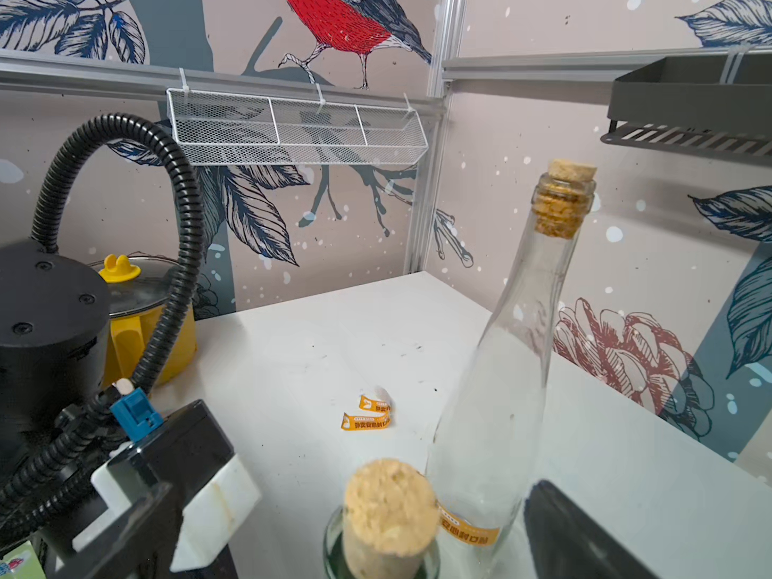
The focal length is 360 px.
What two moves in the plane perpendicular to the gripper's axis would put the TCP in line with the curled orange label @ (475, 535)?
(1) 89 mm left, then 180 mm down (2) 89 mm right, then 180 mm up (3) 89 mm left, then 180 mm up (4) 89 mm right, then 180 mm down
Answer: (4) 89 mm right, then 180 mm down
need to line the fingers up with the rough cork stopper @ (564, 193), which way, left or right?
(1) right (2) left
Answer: (1) right
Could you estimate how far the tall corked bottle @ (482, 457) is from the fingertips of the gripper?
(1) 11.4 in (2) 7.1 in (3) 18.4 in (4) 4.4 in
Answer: (2) 7.1 in
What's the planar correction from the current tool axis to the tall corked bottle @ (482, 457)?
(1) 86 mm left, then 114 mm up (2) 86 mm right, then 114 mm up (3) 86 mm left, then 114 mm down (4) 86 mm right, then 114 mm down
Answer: (4) 86 mm right, then 114 mm down
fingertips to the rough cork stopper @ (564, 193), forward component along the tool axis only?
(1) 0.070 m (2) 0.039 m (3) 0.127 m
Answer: (3) 0.127 m
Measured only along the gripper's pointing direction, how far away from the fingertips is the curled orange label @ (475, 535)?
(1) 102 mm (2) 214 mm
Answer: (1) 102 mm
